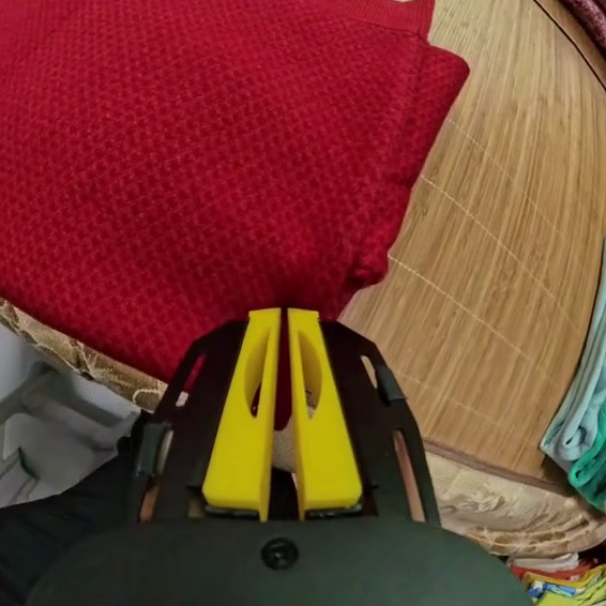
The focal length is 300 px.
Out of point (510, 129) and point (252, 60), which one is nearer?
point (252, 60)

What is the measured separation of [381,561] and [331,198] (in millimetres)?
158

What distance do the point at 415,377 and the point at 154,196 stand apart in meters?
0.21

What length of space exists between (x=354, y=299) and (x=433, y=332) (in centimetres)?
7.2

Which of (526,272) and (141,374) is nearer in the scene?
(141,374)

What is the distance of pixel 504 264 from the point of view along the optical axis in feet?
0.78

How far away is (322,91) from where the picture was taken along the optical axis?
160mm

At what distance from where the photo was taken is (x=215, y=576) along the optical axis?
37 millimetres

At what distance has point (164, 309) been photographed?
0.15 metres

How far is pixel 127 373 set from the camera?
174mm

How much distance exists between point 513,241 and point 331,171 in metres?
0.20

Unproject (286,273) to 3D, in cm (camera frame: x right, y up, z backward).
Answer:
(-0.9, 1.6, -15.7)

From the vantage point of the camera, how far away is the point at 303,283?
0.522 ft

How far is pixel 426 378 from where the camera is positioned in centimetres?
22.1

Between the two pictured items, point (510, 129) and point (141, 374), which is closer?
point (141, 374)

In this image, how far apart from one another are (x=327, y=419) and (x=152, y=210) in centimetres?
13.4

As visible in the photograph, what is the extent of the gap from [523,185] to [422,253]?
6.10 inches

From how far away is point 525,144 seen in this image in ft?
0.80

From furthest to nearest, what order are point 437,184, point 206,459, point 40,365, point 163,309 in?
point 40,365, point 437,184, point 163,309, point 206,459

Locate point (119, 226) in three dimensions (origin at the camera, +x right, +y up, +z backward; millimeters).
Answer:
(-97, 42, -138)

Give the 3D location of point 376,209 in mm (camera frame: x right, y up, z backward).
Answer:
(42, 53, -164)

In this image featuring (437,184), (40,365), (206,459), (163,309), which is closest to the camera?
(206,459)

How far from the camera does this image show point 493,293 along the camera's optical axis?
23.5 centimetres
